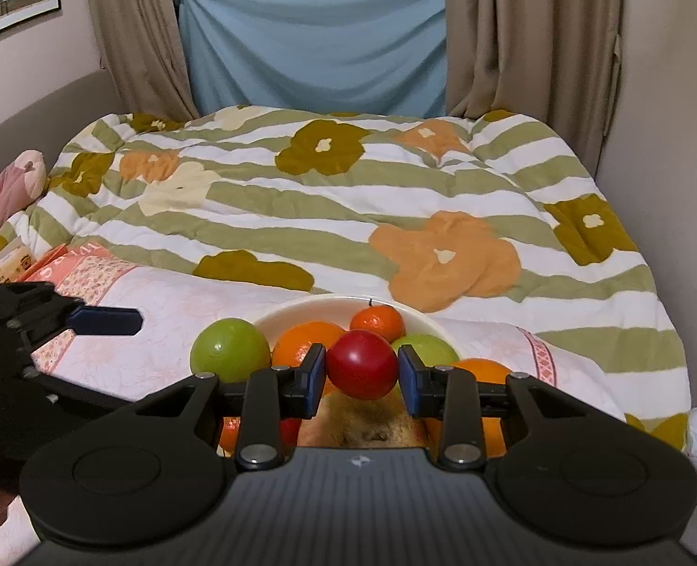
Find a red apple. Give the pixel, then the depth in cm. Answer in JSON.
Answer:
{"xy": [362, 364], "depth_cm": 13.2}

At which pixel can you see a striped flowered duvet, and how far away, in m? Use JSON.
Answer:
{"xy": [336, 207], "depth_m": 0.725}

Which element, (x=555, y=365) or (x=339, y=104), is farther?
(x=339, y=104)

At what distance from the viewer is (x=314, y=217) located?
70.8 cm

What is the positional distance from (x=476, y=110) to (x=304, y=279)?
86.4 centimetres

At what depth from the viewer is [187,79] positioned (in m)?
1.247

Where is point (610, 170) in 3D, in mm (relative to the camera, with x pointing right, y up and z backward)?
(942, 398, -944)

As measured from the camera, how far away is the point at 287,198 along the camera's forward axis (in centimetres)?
75.9

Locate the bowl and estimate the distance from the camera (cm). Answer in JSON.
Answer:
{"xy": [280, 312], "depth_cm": 26.8}

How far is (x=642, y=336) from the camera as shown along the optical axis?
39.6 centimetres

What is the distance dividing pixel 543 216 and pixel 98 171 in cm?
127.2

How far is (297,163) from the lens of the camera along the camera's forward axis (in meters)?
0.858

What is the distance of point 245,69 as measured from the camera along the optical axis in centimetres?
127.2

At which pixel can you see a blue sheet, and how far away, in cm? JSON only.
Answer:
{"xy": [317, 44], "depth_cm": 115.5}

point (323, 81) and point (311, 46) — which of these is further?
point (323, 81)

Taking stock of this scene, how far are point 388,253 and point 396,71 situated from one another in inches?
38.19

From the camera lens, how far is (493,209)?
0.656 metres

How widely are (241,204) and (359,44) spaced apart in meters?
0.881

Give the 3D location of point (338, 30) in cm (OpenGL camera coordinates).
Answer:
(-4.5, 98.5, -110.2)

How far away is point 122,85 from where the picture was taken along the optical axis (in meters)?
1.208
